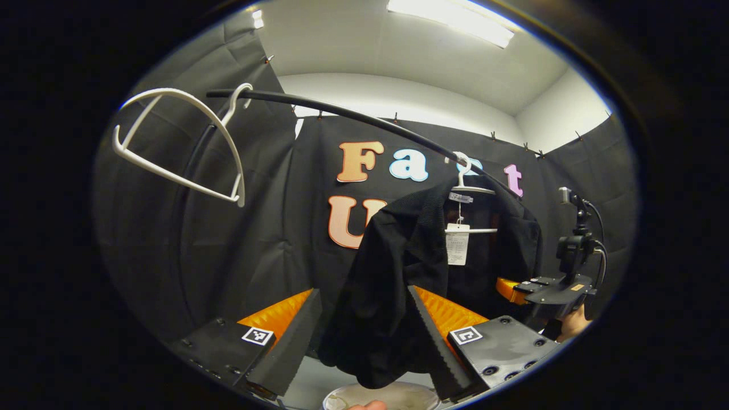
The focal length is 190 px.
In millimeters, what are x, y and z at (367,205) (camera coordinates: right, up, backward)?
(21, 11, -979)

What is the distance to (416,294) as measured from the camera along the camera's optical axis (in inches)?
5.07

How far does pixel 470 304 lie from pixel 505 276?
10.1cm

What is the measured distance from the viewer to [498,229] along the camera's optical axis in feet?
0.896

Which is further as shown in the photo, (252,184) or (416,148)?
(416,148)

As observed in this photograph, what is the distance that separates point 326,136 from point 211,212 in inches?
35.84

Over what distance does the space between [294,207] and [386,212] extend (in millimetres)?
793

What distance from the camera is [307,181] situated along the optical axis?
1.073 m

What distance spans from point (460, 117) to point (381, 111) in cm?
100.3

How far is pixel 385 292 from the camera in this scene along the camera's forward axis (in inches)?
11.91

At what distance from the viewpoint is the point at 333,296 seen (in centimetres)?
83.9

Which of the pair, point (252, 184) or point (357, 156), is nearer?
point (252, 184)

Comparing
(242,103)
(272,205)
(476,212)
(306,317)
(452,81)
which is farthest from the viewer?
(452,81)

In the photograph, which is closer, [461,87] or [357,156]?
[357,156]

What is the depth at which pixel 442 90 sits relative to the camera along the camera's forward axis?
1717mm

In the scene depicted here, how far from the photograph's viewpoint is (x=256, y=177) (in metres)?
0.779

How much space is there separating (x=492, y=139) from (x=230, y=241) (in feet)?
5.951

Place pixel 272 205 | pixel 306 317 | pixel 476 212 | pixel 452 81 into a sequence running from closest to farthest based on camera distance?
pixel 306 317
pixel 476 212
pixel 272 205
pixel 452 81

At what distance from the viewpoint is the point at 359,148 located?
1085mm

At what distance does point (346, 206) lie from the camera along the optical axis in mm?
992

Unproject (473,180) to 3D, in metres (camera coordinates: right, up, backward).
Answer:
(0.233, 0.066, -0.331)

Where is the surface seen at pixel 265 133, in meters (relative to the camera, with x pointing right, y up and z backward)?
(-0.511, 0.442, -0.785)

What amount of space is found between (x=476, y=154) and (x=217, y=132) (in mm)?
1455
